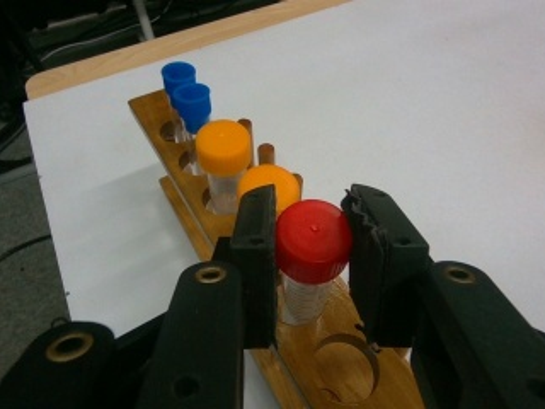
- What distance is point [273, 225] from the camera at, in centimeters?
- 8.6 cm
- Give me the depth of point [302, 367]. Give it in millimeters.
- 128 mm
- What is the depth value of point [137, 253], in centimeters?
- 26.2 cm
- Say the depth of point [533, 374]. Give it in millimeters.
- 48 mm
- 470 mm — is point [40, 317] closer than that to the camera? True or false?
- False
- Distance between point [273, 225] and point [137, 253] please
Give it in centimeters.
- 20.3 cm
